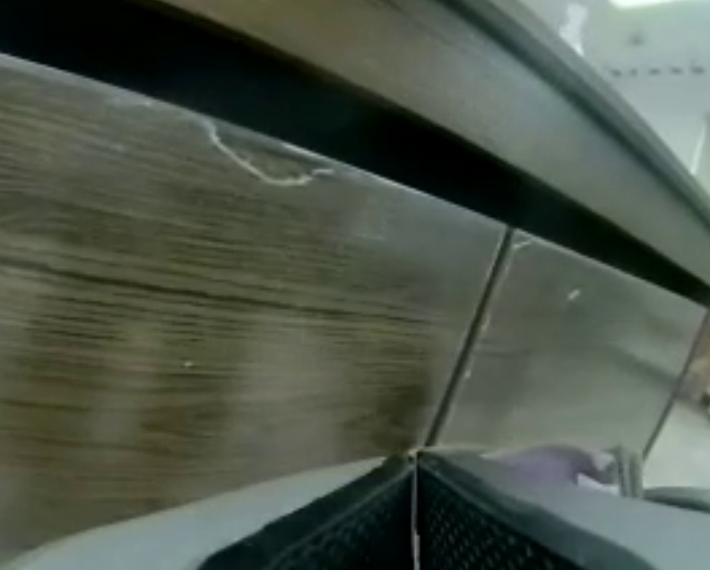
### From the camera's point of view, is the spot at (x=369, y=141) or the spot at (x=601, y=173) farther away?
spot at (x=601, y=173)

### The spot at (x=329, y=248) or the spot at (x=211, y=116): which one is nearer the camera?
spot at (x=211, y=116)

### How far from the spot at (x=324, y=98) is the spot at (x=369, y=141) (inches)? Number only.
1.0

### Which of the spot at (x=509, y=68) and the spot at (x=415, y=356) is the camera farther from?
spot at (x=415, y=356)

### What depth does the camera see the spot at (x=324, y=98) at (inches)? Number only.
5.4

